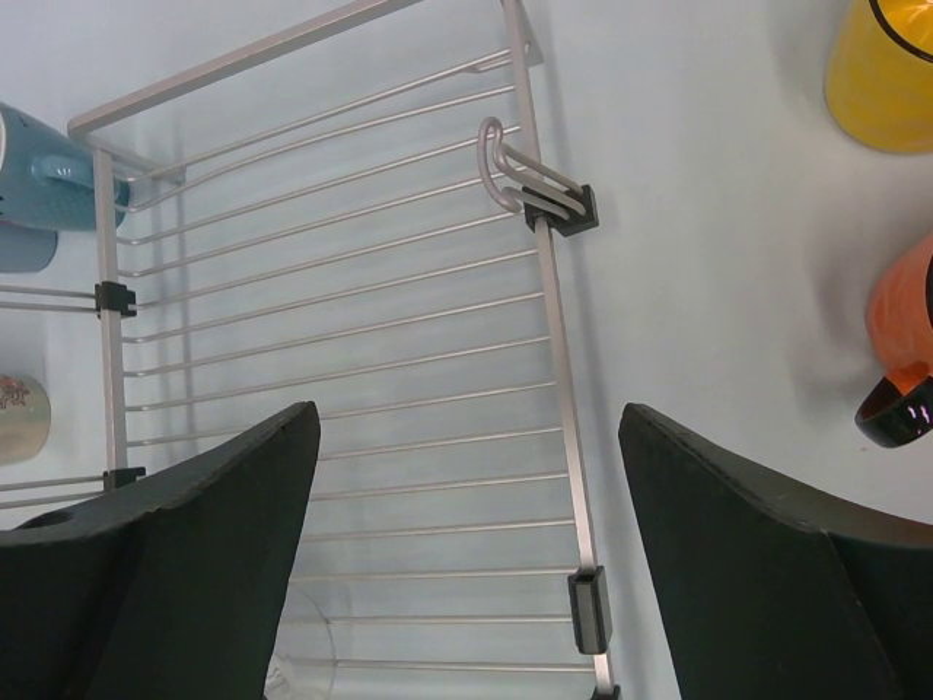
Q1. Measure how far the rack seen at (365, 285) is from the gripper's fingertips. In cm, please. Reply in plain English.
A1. Roughly 25.4 cm.

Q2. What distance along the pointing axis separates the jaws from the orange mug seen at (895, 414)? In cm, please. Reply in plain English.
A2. Around 4.1 cm forward.

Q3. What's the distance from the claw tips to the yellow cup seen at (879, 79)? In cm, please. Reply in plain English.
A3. I estimate 24.0 cm.

